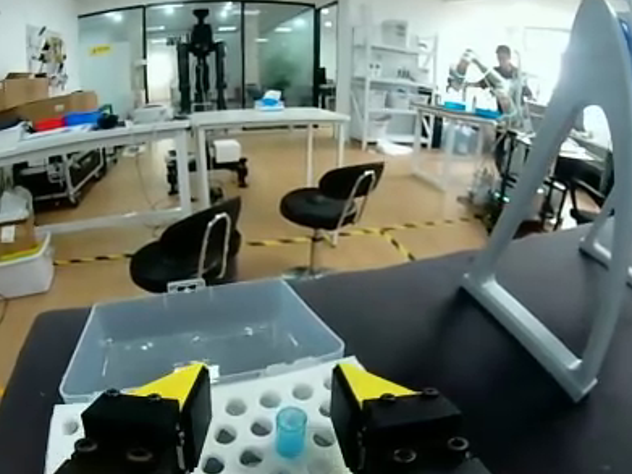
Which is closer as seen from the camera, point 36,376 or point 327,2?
point 36,376

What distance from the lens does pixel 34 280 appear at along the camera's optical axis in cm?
126.3

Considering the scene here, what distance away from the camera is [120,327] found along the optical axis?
0.197 metres

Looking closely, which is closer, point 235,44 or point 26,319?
point 26,319

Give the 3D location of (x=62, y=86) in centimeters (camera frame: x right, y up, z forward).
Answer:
(-326.5, 203.6, 329.0)

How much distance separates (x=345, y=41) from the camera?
4.346 m

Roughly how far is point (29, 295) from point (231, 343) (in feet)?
5.780

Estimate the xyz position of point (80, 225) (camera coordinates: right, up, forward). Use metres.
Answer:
(-1.352, 0.068, 1.645)

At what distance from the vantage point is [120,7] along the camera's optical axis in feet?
12.690

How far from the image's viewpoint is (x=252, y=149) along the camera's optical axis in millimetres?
4156

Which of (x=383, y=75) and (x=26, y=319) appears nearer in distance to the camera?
(x=26, y=319)

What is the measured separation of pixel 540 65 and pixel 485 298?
6675mm

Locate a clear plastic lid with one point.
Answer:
(204, 334)

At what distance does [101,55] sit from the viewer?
4.122m

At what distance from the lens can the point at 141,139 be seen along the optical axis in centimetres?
131.3

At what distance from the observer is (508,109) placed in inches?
96.08

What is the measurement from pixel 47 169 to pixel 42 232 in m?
0.942

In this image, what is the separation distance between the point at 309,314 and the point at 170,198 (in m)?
2.697
